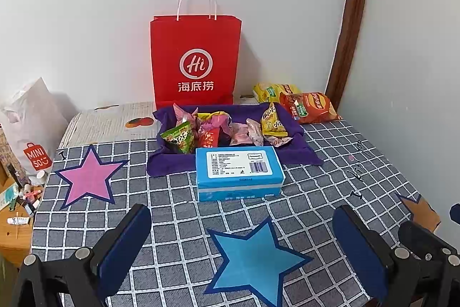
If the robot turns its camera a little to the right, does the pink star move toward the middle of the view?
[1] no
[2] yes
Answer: [1] no
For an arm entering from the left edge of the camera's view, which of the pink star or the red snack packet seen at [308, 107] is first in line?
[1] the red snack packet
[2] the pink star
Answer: [2] the pink star
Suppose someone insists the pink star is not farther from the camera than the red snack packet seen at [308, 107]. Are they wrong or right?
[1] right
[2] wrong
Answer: [1] right
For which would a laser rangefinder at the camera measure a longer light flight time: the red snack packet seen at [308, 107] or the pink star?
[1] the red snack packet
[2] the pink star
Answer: [1] the red snack packet
